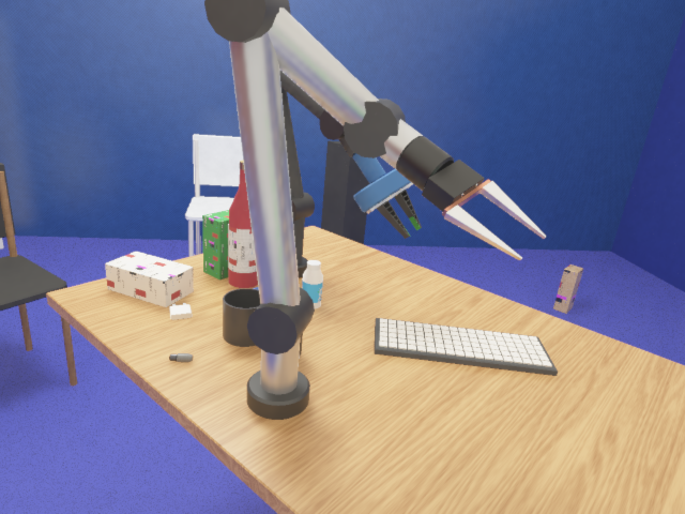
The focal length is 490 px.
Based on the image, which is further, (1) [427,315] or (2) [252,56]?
(1) [427,315]

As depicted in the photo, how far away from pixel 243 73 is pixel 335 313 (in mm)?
626

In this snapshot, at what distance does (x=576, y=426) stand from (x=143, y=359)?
76.1cm

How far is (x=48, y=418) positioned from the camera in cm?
185.2

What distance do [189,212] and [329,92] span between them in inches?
91.84

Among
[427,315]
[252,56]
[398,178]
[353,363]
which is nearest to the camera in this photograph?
[252,56]

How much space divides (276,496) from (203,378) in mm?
282

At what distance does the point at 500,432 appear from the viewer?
79.4 centimetres

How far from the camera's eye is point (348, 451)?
2.378ft

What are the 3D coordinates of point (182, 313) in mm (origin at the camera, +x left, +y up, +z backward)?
(335, -118, -1029)

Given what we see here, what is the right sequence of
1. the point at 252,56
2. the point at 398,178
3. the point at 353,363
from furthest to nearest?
the point at 398,178, the point at 353,363, the point at 252,56

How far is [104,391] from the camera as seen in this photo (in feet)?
6.631

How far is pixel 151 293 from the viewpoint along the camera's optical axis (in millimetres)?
1075

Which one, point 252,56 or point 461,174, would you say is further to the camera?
point 461,174

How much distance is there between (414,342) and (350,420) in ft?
0.868

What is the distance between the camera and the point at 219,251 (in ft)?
3.914

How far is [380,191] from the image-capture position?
1.014m

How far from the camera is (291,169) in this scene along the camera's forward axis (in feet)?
3.932

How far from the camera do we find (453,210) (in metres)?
0.637

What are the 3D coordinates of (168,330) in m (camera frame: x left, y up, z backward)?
(0.349, -0.147, -0.987)

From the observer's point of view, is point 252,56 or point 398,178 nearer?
point 252,56

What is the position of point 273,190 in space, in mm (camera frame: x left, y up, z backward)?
(93, 90, -664)

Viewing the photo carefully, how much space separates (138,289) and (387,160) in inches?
26.59
